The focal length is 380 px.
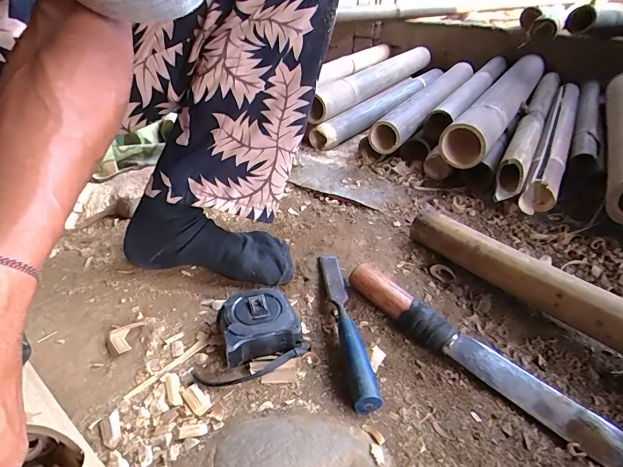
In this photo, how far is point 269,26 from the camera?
39.6 centimetres

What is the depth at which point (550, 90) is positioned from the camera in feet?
2.943

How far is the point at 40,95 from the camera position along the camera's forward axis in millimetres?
235

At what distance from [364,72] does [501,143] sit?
0.379 m

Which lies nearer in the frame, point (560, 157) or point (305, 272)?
point (305, 272)

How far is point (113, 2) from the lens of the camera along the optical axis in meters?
0.238

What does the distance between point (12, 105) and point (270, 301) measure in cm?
28.8

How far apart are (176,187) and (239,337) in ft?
0.672

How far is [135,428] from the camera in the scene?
13.49 inches

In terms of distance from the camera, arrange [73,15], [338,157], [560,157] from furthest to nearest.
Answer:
1. [338,157]
2. [560,157]
3. [73,15]

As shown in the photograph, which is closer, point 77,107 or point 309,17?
point 77,107

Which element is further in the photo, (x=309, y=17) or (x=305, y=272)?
(x=305, y=272)

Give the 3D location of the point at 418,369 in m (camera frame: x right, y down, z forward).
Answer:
(0.114, 0.145, 0.407)

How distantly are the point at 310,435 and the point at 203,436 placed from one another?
3.77 inches

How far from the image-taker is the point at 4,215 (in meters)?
0.205

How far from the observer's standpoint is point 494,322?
18.12 inches

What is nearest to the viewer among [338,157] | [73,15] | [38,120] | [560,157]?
[38,120]

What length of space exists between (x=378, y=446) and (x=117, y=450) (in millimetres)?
223

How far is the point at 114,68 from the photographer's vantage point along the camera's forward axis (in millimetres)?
266

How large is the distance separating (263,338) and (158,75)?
30.1cm

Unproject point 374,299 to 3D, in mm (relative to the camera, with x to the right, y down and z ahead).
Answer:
(76, 79, 457)

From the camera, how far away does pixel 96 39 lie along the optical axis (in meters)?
0.255

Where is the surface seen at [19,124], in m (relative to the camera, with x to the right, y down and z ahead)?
(-0.176, -0.065, 0.230)
